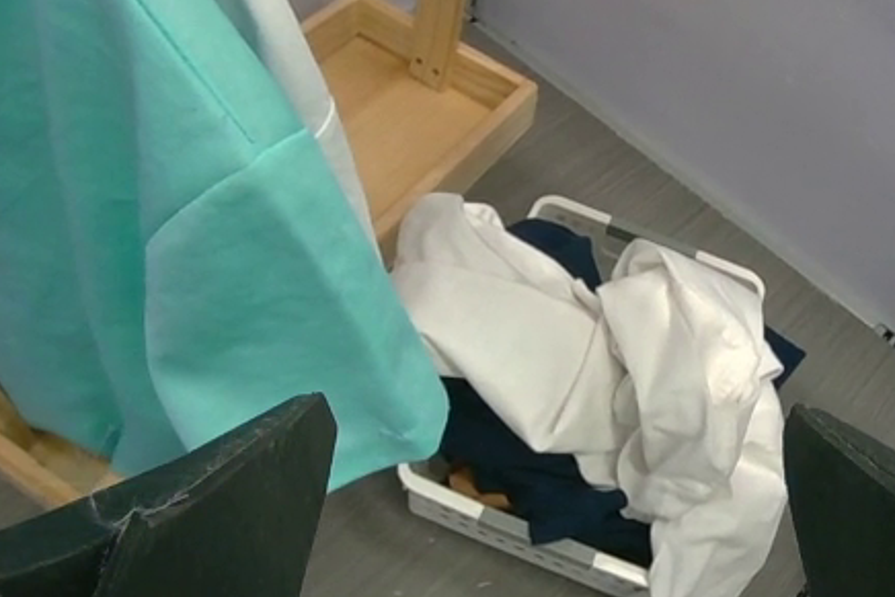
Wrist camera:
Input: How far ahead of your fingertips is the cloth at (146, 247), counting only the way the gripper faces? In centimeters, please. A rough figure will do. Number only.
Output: 11
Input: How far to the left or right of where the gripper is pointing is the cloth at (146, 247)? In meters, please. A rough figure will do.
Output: left: 0.14
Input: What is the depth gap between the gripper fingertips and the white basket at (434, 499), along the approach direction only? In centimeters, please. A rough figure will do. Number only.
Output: 16
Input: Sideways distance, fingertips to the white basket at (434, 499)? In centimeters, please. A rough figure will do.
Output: left: 9
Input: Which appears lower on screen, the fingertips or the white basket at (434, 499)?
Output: the white basket at (434, 499)
